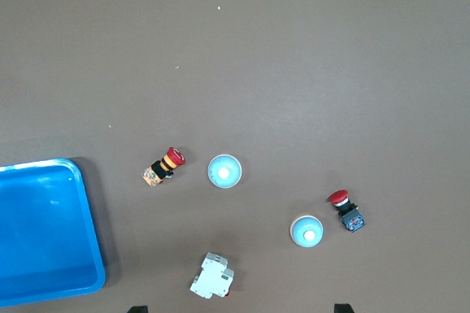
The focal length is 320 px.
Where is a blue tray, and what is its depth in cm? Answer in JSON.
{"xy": [50, 249], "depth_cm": 61.9}
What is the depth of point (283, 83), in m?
0.584
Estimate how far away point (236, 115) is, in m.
0.591
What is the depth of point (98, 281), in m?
0.602
